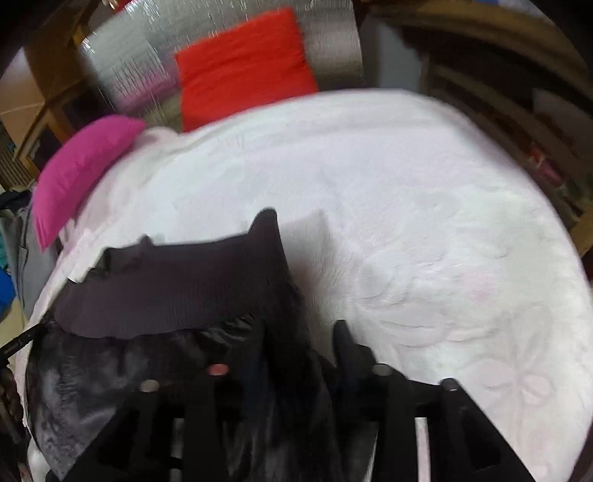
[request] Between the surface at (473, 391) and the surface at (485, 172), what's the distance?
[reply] 261mm.
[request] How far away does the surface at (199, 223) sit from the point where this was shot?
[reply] 270mm.
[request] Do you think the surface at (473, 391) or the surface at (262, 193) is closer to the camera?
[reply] The surface at (473, 391).
